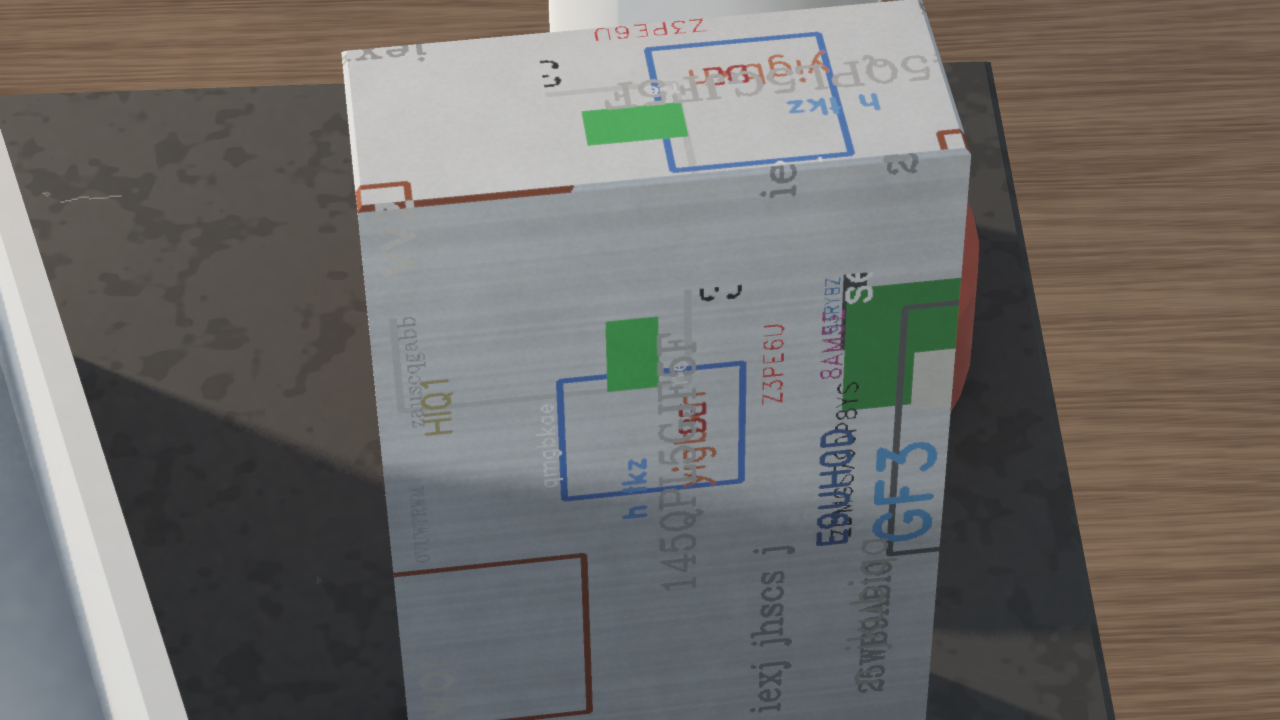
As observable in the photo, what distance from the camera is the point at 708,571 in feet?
1.800

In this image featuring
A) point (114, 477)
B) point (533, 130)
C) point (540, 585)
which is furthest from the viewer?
point (114, 477)

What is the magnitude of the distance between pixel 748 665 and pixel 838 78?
0.120 meters

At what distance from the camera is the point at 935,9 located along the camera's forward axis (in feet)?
6.568

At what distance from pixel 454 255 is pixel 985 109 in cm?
29.0

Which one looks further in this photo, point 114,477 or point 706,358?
point 114,477

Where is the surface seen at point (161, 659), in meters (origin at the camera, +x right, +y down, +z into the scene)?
(-0.072, 0.045, 0.476)

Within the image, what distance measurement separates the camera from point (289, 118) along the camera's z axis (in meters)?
0.754

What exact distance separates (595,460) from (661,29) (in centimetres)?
7.3

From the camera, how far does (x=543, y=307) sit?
500 millimetres

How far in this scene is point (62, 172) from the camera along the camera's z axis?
29.16 inches

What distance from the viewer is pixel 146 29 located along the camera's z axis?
1997 millimetres

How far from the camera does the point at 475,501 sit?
0.529 meters

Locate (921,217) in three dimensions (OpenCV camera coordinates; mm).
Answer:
(44, -22, 497)

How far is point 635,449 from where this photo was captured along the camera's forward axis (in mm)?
525

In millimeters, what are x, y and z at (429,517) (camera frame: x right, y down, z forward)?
(-35, 26, 530)

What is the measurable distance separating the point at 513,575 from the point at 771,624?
0.050m

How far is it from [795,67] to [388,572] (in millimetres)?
188

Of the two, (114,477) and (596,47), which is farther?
(114,477)

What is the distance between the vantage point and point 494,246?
0.489 metres

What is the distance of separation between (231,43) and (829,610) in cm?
147.5

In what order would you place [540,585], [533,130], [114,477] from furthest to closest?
[114,477] → [540,585] → [533,130]
